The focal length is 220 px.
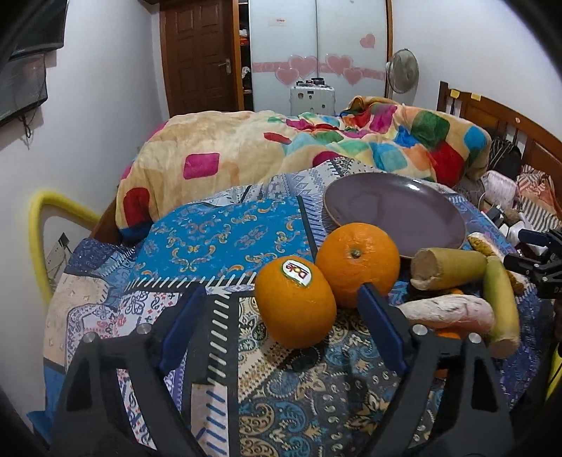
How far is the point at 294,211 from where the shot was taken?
271 millimetres

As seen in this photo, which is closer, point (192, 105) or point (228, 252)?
point (228, 252)

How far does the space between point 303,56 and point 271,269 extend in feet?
6.91

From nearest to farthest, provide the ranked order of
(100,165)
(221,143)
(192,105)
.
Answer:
1. (221,143)
2. (100,165)
3. (192,105)

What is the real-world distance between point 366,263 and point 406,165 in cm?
51.9

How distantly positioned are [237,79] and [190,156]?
1.54 m

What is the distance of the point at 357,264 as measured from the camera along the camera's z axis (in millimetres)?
138

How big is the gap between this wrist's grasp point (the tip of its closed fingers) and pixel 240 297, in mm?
64

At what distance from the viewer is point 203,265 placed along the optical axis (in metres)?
0.21

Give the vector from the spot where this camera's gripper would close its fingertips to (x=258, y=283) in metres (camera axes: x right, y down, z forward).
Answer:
(-0.014, 0.001, 0.002)

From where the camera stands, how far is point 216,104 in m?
2.15

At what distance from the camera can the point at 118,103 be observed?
1149 mm

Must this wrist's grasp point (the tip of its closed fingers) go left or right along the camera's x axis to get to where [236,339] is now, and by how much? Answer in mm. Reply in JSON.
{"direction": "left", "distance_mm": 34}

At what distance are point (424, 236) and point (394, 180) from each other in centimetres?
12.4

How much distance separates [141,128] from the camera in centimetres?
161.7

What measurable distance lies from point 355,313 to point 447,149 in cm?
66.9

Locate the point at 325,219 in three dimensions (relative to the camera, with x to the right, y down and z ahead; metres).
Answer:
(0.053, -0.008, 0.260)

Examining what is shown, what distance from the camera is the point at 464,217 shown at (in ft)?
0.81

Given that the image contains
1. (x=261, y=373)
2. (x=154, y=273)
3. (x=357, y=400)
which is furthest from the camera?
(x=154, y=273)

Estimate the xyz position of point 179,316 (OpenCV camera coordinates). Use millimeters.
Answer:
(-43, 37, 77)

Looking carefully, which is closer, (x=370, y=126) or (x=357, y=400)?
(x=357, y=400)

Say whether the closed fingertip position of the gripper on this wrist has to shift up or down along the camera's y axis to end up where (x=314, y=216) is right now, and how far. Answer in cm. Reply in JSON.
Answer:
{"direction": "up", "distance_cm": 4.8}

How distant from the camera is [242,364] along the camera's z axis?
12.9 centimetres

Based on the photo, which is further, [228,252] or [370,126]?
[370,126]

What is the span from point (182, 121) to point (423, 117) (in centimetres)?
84.5

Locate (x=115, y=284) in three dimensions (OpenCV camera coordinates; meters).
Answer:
(-0.314, 0.108, 0.307)

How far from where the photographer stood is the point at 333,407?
0.10 m
